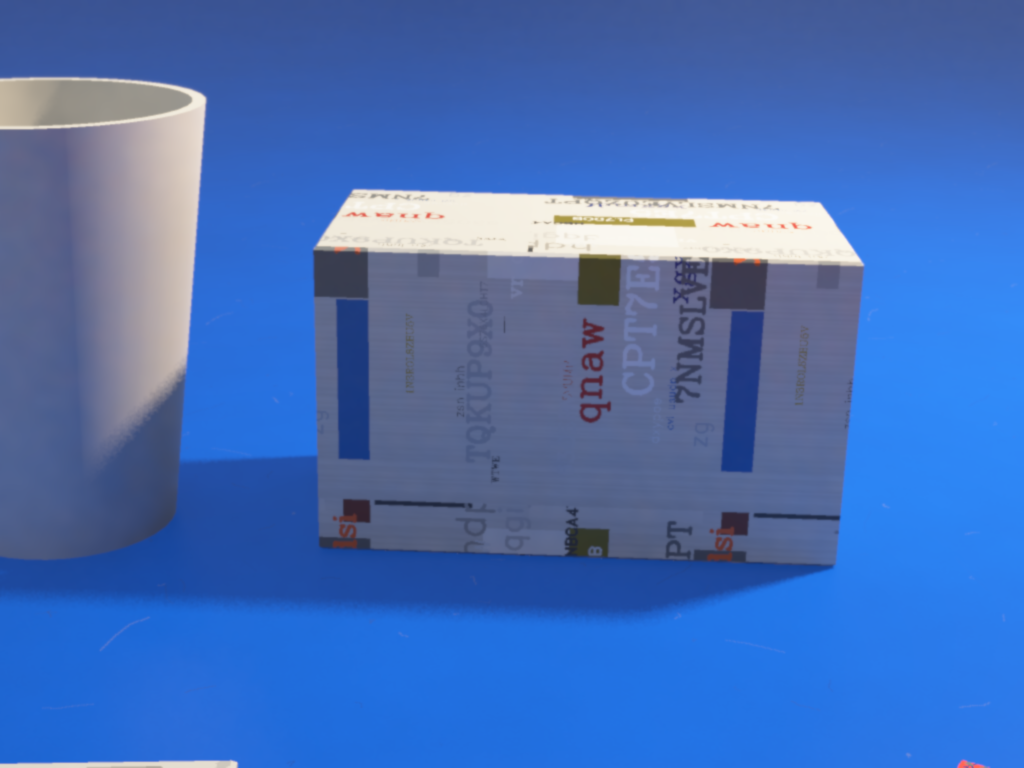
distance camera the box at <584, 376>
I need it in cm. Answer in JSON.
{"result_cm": 36.9}
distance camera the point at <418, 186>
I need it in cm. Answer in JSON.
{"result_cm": 80.7}
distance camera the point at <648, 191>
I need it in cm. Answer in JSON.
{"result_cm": 80.6}
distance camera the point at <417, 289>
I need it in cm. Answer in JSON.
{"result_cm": 36.4}
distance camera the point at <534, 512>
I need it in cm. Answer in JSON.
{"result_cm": 38.1}
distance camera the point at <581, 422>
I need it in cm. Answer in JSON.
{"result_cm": 37.3}
